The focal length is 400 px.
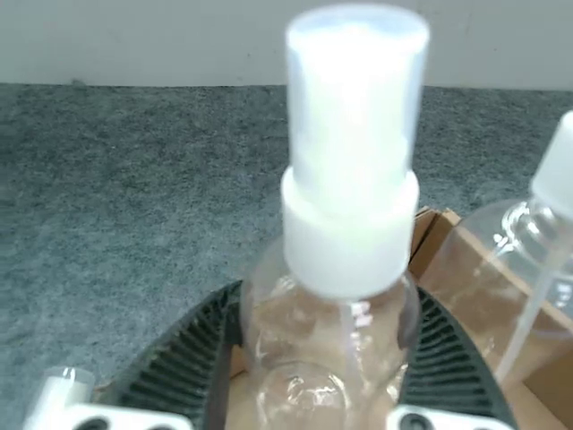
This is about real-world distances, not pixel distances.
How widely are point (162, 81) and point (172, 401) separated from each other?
249 mm

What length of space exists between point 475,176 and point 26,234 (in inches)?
9.91

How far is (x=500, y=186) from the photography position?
251 mm

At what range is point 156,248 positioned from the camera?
0.647ft

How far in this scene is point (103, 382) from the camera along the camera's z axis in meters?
0.16

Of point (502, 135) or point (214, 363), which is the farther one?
point (502, 135)

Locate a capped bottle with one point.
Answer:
(345, 224)

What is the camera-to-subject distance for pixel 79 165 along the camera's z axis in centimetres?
22.4

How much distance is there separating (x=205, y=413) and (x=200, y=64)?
248 mm

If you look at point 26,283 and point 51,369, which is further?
point 26,283

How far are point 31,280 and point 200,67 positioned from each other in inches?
6.77

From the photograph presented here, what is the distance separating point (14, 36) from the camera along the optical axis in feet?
0.80

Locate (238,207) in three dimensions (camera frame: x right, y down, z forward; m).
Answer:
(-0.032, -0.004, 0.219)

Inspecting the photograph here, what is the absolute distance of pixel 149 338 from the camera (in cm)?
17.0

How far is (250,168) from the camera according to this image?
237 mm

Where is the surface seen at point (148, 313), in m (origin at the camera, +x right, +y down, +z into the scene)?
(-0.065, 0.043, 0.177)

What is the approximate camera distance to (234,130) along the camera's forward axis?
25.6cm
